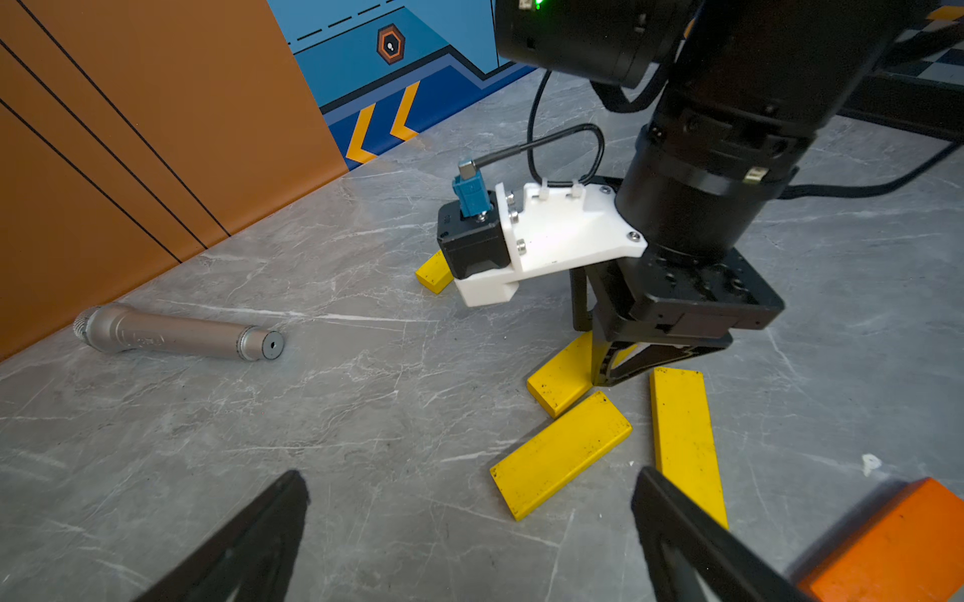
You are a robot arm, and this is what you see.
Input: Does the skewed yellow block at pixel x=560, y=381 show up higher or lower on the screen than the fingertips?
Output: higher
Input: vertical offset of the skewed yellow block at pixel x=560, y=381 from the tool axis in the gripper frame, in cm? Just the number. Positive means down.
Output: 7.3
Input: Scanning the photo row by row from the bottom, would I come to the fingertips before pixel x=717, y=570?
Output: no
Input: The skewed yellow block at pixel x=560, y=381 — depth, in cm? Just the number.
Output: 24.2
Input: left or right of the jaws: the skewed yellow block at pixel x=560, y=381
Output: right
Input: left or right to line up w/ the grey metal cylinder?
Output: left
